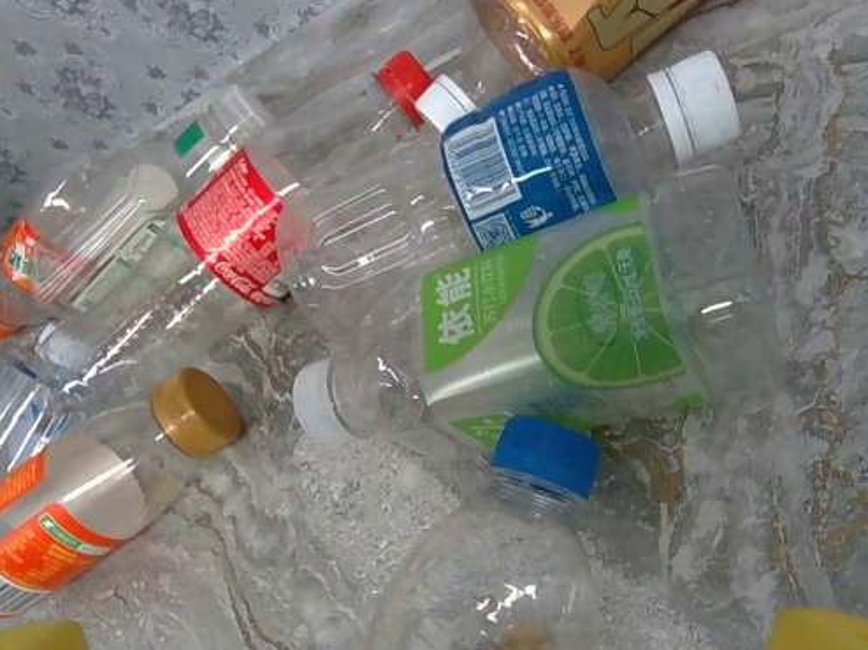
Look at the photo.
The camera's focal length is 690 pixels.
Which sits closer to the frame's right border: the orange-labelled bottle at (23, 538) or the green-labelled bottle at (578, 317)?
the green-labelled bottle

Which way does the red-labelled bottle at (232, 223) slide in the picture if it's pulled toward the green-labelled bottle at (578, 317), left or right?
right

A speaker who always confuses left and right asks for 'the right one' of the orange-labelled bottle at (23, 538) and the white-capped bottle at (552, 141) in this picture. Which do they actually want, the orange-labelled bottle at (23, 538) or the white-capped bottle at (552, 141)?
the orange-labelled bottle

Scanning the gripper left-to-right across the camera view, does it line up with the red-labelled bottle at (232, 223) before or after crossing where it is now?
before

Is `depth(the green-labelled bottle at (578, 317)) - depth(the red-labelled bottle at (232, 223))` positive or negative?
negative

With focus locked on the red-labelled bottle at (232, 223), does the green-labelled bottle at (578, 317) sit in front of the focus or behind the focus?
in front of the focus

